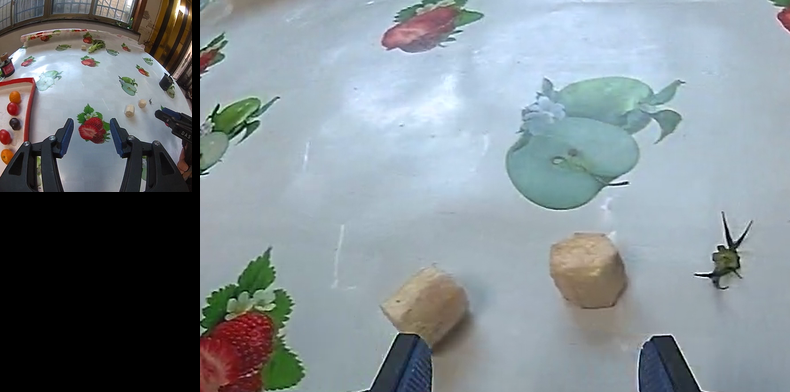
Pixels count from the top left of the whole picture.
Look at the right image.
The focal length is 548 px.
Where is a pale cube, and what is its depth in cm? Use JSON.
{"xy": [427, 303], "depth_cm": 18.8}
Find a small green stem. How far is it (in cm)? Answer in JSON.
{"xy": [727, 259], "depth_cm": 19.6}
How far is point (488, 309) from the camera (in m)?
0.205
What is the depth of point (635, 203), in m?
0.224
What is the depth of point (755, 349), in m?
0.170
